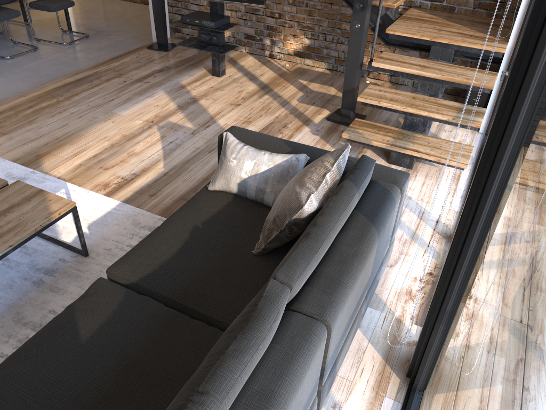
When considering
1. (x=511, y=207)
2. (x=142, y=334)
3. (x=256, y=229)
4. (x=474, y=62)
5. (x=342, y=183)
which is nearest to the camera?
(x=511, y=207)

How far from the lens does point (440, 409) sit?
31.9 inches

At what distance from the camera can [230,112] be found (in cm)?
407

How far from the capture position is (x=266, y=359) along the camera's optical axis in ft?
4.47

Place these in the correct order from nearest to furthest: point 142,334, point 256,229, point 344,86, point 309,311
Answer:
point 309,311 → point 142,334 → point 256,229 → point 344,86

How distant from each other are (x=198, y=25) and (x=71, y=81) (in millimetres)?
1349

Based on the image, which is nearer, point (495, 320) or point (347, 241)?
point (495, 320)

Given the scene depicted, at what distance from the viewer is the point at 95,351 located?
160 centimetres

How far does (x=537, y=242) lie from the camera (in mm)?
450

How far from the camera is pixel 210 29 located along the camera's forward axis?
416 centimetres

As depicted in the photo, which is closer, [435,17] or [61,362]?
[61,362]

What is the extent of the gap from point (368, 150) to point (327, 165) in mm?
1706

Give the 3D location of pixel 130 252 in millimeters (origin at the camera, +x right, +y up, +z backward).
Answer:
(-617, -173, -2054)

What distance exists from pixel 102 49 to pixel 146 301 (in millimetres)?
4960

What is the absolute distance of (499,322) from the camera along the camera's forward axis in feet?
1.68

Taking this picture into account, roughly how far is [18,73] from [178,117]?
93.9 inches

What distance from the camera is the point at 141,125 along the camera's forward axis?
3.80m

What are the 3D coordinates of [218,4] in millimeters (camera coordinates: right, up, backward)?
(-498, 1892, -4311)

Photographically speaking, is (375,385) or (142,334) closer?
(142,334)

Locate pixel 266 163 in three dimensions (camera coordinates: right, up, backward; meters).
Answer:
(-0.03, 0.23, -2.27)

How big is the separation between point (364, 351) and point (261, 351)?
95 cm

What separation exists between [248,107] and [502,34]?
2.11m

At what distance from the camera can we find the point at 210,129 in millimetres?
3795
